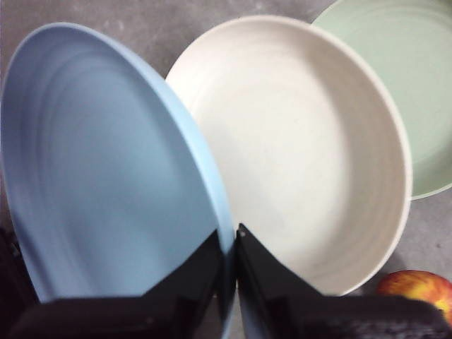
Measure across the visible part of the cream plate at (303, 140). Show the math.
Actual span ≈ 18.0 cm
Edge pixels: (243, 17), (371, 276)
Apparent span = √((371 - 243)² + (276 - 17)²) = 289 px
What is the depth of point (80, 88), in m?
0.177
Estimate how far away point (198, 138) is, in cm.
11.4
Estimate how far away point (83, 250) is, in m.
0.217
